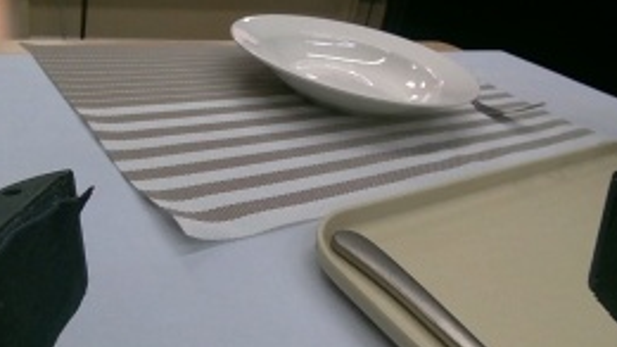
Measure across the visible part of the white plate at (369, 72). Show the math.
True size ≈ 19.0 cm
Edges: (236, 38), (473, 98)
Apparent size = √((473 - 236)² + (98 - 38)²) = 244 px
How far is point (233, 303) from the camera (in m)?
0.206
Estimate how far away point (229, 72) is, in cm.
44.1
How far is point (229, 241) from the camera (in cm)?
23.9
